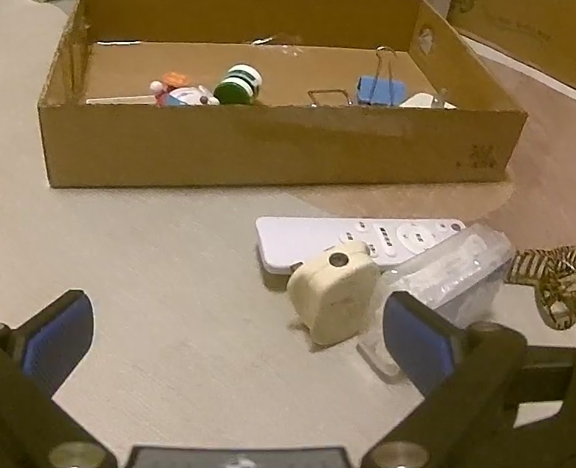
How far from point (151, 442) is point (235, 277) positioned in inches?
4.27

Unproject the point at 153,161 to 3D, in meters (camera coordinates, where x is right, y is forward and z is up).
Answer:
(-0.082, 0.330, 0.044)

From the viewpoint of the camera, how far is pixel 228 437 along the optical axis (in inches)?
9.43

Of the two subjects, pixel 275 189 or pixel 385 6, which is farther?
pixel 385 6

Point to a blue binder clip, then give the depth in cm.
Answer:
(376,87), 45.0 cm

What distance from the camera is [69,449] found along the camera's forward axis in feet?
0.207

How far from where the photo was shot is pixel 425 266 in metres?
0.258

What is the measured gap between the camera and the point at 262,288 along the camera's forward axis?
0.304 metres

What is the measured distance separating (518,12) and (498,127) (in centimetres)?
27.9

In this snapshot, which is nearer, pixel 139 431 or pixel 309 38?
pixel 139 431

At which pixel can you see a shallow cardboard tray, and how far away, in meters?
(275, 155), 0.343 meters

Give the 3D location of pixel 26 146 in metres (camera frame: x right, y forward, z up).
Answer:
(-0.186, 0.358, 0.059)

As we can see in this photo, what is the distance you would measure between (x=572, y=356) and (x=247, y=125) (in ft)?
0.852

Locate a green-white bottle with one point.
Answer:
(241,83)

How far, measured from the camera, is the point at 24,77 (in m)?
0.420

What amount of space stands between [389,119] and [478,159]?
89 millimetres

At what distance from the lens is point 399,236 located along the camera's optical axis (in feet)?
1.075

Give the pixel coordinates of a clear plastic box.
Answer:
[453, 276]

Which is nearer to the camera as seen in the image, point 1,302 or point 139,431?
point 139,431

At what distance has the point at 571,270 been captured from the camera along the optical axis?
33.1cm

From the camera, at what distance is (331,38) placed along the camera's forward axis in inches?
20.25

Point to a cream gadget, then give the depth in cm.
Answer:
(331, 295), 25.7 cm

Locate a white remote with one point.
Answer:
[358, 235]
